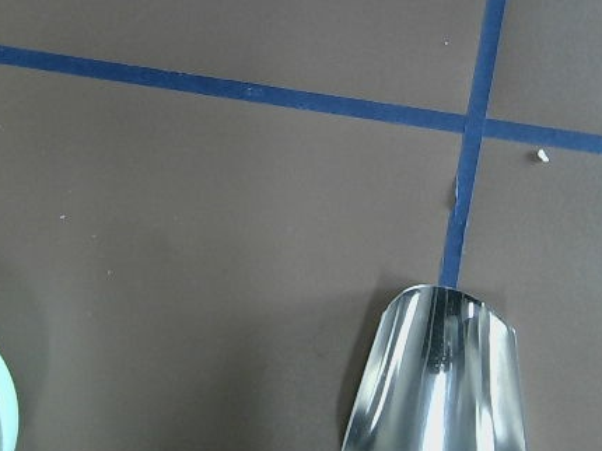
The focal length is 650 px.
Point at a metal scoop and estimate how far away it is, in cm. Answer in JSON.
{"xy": [433, 448], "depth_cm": 33.6}
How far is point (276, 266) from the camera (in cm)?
35.7
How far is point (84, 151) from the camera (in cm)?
35.6
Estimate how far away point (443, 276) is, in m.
0.35
